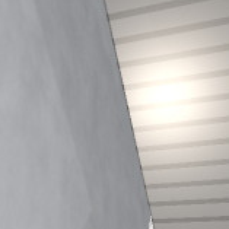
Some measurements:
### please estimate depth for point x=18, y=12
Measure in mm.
About 435 millimeters

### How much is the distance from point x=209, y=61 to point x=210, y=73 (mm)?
About 10 millimeters

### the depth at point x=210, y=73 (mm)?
About 357 millimeters

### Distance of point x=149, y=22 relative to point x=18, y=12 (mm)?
About 161 millimeters

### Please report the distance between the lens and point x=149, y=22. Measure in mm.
About 346 millimeters

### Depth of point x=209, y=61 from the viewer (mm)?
About 353 millimeters

